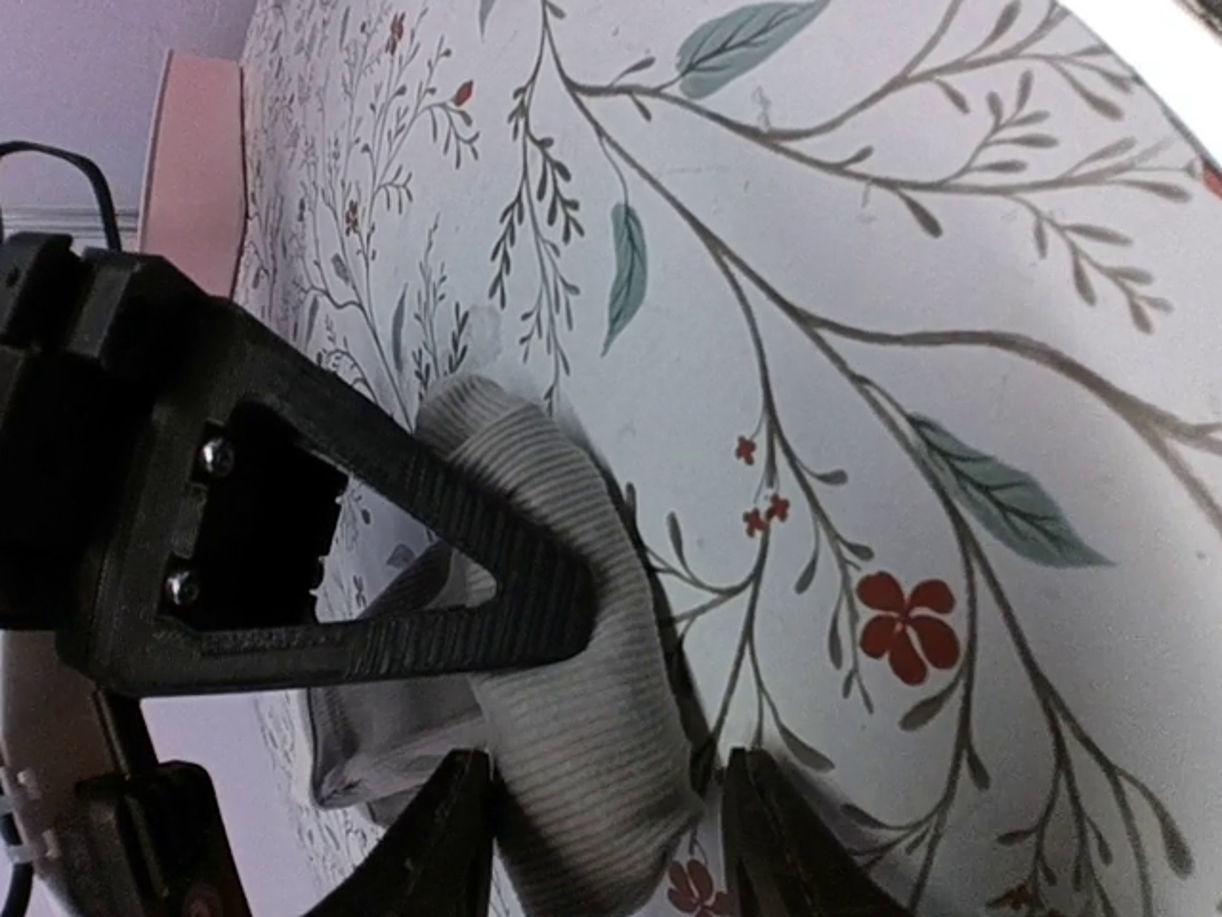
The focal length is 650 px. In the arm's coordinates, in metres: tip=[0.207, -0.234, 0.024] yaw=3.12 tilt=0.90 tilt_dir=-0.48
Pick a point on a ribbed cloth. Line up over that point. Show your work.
Ribbed cloth: at (587, 744)
Where the gripper would land: (608, 779)
Error right in the picture ~ -0.004 m
Error up in the picture ~ 0.005 m
Picture right, in the arm's axes = (cos(yaw), sin(yaw)) = (cos(3.12), sin(3.12)) = (-1.000, 0.022)
Picture up, in the arm's axes = (-sin(yaw), cos(yaw)) = (-0.022, -1.000)
Move = error right * picture right + error up * picture up = -0.004 * (-1.000, 0.022) + 0.005 * (-0.022, -1.000) = (0.004, -0.005) m
New position = tip + move = (0.207, -0.234) + (0.004, -0.005) = (0.211, -0.239) m
Distance to move = sqrt(0.004**2 + (-0.005)**2) = 0.006 m
Lined up to begin with (within 0.02 m)? 0.006 < 0.02, so yes
